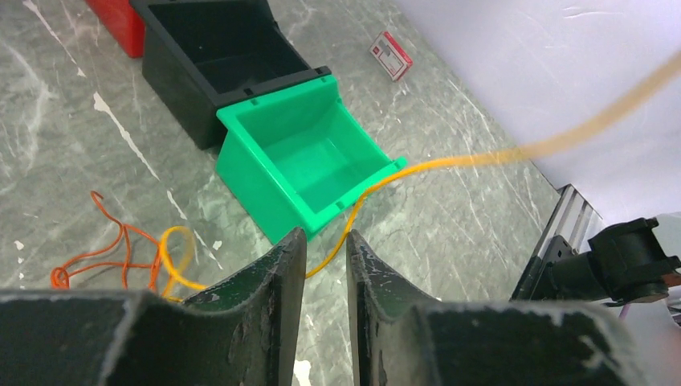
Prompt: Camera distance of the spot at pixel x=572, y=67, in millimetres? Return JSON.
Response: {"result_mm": 616}

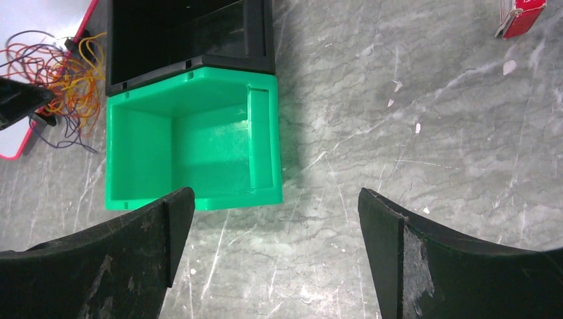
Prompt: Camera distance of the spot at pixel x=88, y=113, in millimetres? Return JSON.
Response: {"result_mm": 461}

